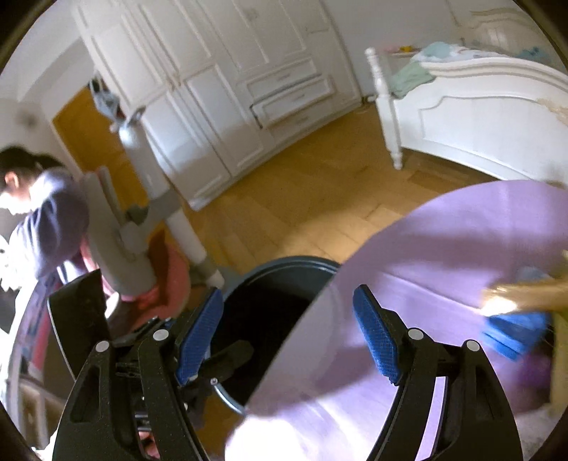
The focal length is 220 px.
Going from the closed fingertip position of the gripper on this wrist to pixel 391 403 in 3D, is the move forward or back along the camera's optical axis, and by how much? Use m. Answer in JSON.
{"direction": "back", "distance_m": 0.022}

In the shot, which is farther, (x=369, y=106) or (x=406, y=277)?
(x=369, y=106)

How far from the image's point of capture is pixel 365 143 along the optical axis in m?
1.456

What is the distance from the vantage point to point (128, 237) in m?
0.486

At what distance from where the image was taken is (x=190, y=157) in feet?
5.182

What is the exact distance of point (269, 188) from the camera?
60.54 inches

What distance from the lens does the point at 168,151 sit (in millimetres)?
1465

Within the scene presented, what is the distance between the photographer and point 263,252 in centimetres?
110.5

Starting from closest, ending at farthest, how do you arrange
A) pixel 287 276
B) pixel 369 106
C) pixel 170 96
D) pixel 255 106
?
pixel 287 276 → pixel 170 96 → pixel 255 106 → pixel 369 106

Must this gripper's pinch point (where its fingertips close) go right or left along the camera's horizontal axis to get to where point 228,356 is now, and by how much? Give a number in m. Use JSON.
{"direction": "left", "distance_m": 0.039}

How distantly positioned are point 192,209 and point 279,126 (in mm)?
1078

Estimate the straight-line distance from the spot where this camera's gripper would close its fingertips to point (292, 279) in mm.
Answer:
274

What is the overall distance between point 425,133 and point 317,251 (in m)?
0.790

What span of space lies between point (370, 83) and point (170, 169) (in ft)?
7.726

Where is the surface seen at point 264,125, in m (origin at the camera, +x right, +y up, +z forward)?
(-0.182, 0.970, 1.729)

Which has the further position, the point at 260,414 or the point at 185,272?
the point at 185,272

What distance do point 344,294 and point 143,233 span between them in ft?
1.892

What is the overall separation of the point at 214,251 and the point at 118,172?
1960 millimetres

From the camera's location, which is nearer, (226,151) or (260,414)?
(260,414)

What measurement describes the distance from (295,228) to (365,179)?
500mm

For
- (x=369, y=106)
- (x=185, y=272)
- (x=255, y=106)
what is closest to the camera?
(x=185, y=272)

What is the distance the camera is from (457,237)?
0.163m

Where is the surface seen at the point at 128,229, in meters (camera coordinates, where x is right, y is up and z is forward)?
(-0.425, 0.021, 0.487)

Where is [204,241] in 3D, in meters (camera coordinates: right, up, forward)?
(-0.552, -0.032, 1.438)

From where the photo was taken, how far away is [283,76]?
1.594m

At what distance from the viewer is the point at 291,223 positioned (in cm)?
117.5

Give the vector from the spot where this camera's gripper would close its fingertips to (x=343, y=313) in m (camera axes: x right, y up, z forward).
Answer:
(0.046, -0.025, 0.038)
